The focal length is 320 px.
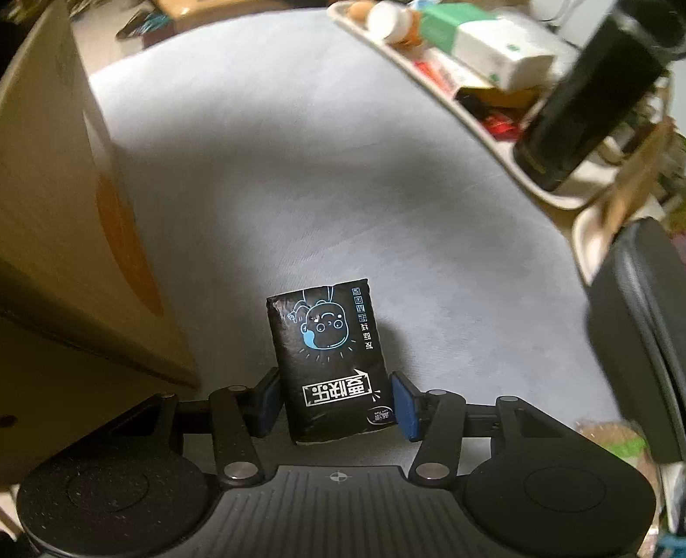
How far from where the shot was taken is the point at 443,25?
26.5 cm

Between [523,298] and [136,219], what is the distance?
0.984 ft

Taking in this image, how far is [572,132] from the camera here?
213 mm

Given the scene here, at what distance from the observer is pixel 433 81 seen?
30.6 cm

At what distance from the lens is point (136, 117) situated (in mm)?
250

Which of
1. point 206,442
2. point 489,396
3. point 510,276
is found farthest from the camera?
point 510,276

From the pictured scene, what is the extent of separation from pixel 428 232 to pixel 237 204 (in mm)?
140

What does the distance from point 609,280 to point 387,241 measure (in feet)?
0.56

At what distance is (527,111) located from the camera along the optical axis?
0.949 feet

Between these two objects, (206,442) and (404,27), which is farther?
(404,27)

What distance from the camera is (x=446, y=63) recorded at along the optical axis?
29.3cm

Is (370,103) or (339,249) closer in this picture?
(339,249)

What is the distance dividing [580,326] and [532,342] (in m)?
0.06

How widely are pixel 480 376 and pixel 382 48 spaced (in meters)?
0.36

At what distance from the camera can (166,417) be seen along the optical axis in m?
0.07

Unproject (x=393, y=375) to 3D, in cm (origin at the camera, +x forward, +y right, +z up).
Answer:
(13.2, 2.1, -4.0)

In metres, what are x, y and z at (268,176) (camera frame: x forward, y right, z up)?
(0.236, -0.056, 0.078)

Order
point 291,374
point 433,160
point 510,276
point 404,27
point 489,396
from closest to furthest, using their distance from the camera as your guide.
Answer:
point 291,374 → point 489,396 → point 510,276 → point 433,160 → point 404,27

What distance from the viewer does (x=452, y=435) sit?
0.07 m

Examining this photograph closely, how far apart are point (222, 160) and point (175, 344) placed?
0.508 feet

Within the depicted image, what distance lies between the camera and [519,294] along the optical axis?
0.736 ft

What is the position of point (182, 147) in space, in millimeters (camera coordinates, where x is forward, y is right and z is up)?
(240, -135, 114)

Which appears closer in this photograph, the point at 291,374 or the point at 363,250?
the point at 291,374
